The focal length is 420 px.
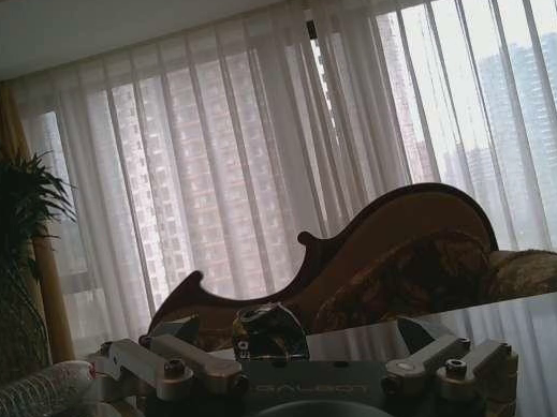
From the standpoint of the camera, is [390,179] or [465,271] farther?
[390,179]

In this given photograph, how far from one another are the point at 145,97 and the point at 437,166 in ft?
6.038

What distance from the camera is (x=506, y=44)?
241.9 centimetres

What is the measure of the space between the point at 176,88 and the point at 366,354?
8.040 ft

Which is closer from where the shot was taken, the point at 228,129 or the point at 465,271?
the point at 465,271

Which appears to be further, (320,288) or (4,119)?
(4,119)

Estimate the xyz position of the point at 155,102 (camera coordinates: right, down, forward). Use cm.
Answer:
(-77.7, -67.0, 267.3)

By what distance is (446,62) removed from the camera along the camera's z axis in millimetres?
2470

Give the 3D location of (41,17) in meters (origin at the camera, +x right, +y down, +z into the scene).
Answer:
(-1.135, -0.915, 2.036)

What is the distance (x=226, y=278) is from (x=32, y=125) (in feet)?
5.484

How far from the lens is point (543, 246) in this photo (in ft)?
7.568

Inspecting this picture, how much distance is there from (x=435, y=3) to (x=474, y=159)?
3.108 feet

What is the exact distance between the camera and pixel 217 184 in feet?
8.513

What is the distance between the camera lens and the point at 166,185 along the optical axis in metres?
2.636

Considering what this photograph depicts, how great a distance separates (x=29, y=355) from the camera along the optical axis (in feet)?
6.443

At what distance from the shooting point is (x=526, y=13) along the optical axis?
2.415 metres

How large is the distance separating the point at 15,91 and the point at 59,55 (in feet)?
1.880

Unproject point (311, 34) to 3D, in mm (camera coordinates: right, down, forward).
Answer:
(205, -1069, 2619)

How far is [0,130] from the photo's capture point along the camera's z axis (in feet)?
8.640

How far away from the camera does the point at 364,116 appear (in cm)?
252.4

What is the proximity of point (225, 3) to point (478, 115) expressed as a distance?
154.5 cm
